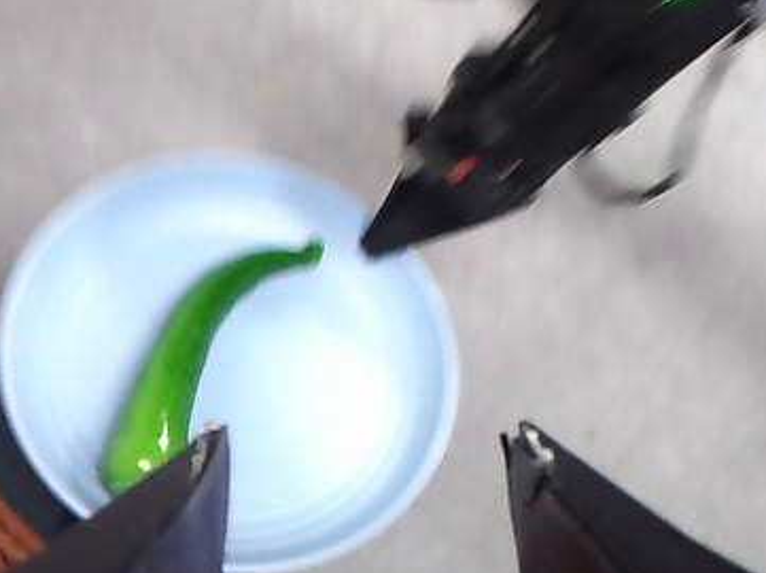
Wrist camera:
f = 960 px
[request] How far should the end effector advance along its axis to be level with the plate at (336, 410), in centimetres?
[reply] ~34.7 centimetres
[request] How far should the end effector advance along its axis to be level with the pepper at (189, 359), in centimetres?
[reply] ~32.1 centimetres
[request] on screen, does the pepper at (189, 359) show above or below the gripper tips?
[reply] above
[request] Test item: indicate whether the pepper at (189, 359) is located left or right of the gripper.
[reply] left
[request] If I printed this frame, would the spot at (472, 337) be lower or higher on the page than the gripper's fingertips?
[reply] higher
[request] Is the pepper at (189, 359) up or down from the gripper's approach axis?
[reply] down
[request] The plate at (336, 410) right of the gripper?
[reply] no
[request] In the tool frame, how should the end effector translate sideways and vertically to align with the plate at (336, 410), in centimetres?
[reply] left 2.0 centimetres and down 18.7 centimetres
